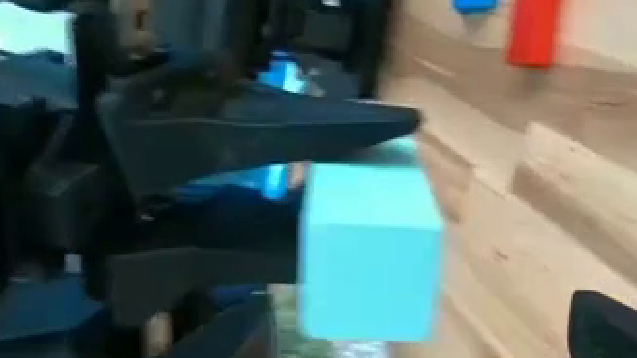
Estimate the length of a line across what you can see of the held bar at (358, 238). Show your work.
Real span: about 3.1 cm
Edges: (301, 238), (442, 238)
Span in the image = 442 - 301 = 141 px
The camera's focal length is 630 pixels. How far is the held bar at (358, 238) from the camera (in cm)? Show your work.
Distance = focal length * real span / span in the image = 630 * 3.1 / 141 = 13.9 cm
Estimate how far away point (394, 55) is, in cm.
53.1
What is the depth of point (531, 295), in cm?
34.7
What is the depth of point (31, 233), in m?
0.186
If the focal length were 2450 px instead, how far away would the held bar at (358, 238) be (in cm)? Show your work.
Distance = focal length * real span / span in the image = 2450 * 3.1 / 141 = 53.9 cm
